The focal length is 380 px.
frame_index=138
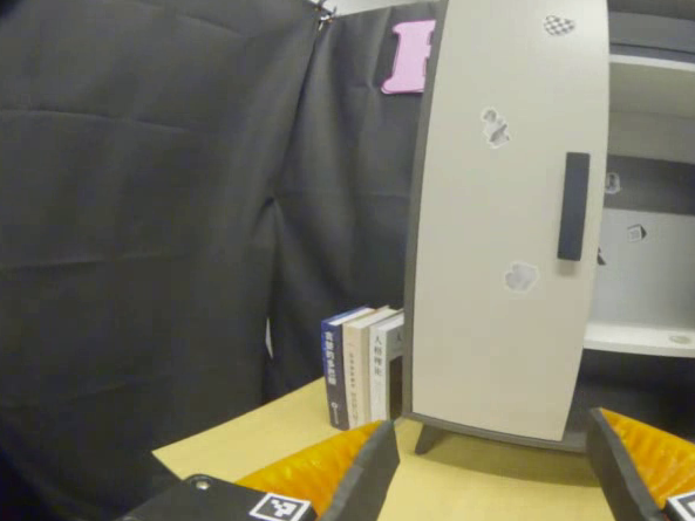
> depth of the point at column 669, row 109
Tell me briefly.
It's about 46.2 centimetres away.
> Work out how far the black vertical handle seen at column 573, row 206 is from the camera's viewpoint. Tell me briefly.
Approximately 38.2 centimetres.
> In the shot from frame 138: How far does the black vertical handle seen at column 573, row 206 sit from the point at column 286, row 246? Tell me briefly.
It comes to 108.7 centimetres.
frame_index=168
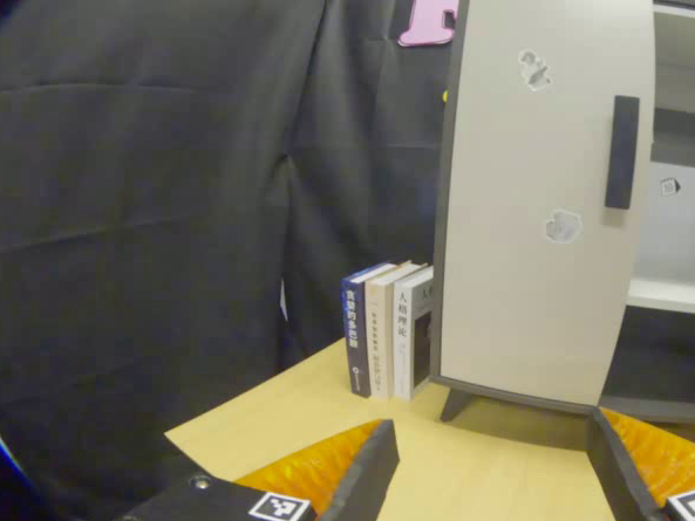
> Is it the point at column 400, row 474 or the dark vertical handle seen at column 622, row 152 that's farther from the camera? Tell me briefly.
The point at column 400, row 474 is further away.
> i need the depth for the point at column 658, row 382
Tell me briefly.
Roughly 42.3 centimetres from the viewpoint.
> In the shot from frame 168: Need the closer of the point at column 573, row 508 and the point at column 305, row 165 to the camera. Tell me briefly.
The point at column 573, row 508 is nearer.
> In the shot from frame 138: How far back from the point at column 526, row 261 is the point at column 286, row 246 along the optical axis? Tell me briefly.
Just about 89.6 centimetres.
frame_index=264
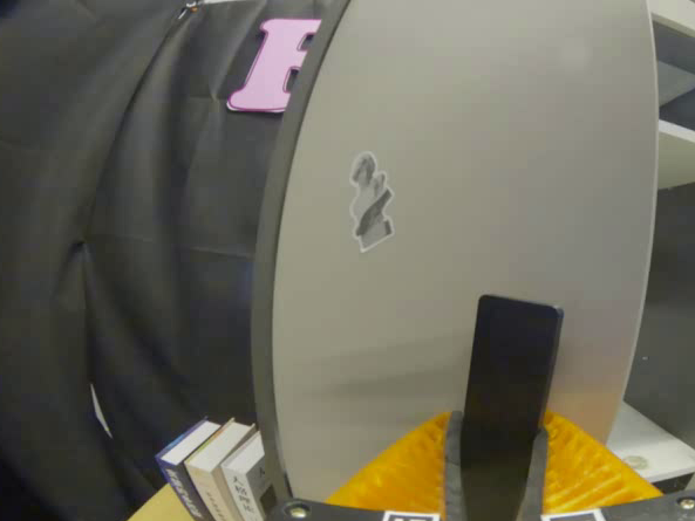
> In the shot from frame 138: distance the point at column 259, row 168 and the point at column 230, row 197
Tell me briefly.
~16.1 centimetres
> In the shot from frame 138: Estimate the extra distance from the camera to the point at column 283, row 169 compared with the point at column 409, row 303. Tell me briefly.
About 78.0 centimetres.
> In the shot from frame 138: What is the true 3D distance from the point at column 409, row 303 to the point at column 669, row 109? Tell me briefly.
About 65.6 centimetres.
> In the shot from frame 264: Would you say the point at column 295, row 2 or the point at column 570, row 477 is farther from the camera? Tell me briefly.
The point at column 295, row 2, it's more distant.
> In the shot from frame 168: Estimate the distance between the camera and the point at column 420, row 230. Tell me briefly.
Depth: 107.2 centimetres.
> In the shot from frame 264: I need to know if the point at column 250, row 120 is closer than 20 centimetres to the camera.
nope
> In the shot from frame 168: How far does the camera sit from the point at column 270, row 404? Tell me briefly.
Close to 70.6 centimetres.
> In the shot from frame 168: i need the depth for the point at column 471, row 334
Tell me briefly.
Maybe 52.5 centimetres.
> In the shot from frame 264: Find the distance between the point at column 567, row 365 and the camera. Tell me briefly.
It's roughly 10.8 centimetres from the lens.
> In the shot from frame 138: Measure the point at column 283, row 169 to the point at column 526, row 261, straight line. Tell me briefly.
Around 108.5 centimetres, point to point.
